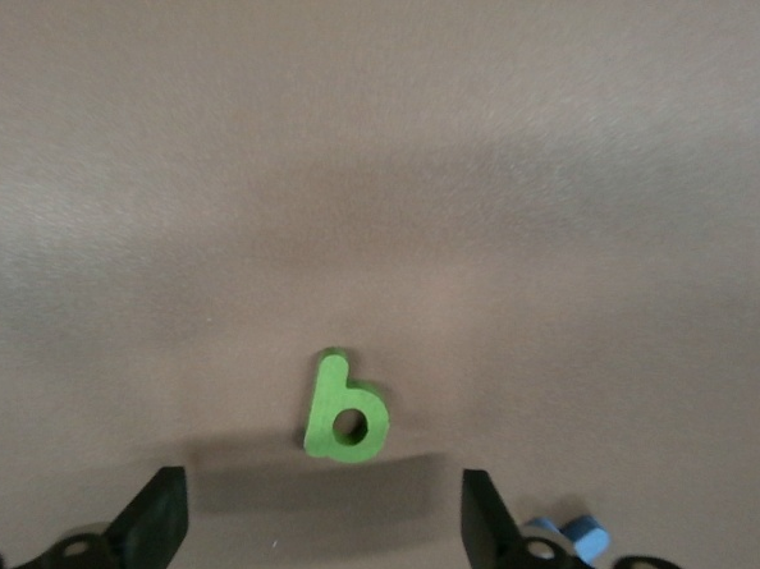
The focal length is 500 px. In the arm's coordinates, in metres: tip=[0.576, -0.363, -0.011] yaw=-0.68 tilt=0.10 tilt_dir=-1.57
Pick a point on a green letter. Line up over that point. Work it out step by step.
Green letter: at (344, 412)
Where the gripper would land: (323, 499)
Gap right in the image ≈ 0.008 m
Gap up in the image ≈ 0.032 m
Image right, in the arm's axes = (cos(yaw), sin(yaw)) = (cos(-0.68), sin(-0.68)) = (0.778, -0.629)
Image up, in the arm's axes = (-sin(yaw), cos(yaw)) = (0.629, 0.778)
Move = gap right × image right + gap up × image up = 0.008 × (0.778, -0.629) + 0.032 × (0.629, 0.778) = (0.026, 0.020) m
New position = tip + move = (0.576, -0.363) + (0.026, 0.020) = (0.602, -0.343) m
Distance to move = √(0.026² + 0.020²) = 0.033 m
Already lined up (within 0.02 m)? 0.033 ≥ 0.02, so no
